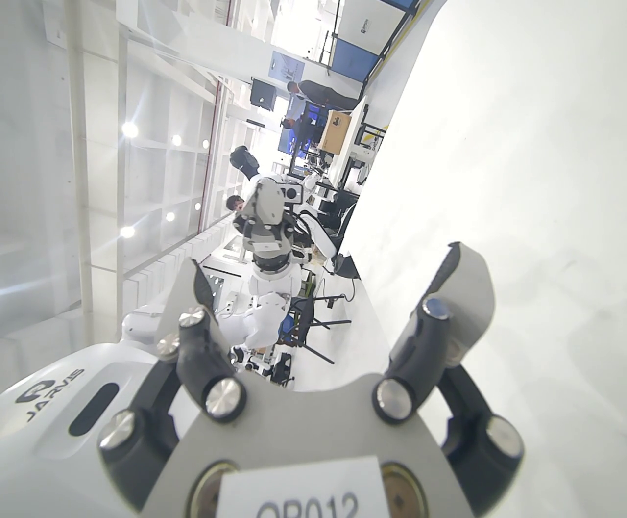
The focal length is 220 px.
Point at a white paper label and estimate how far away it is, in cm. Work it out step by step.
Position in the image: (299, 491)
Edge pixels: (220, 486), (383, 486)
Size in the image = 383 - 220 = 163 px
True size: about 3.3 cm
Depth = focal length * true size / size in the image = 220 * 3.3 / 163 = 4.5 cm
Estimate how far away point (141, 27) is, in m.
2.848
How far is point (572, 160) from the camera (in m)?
0.151
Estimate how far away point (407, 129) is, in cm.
44.7
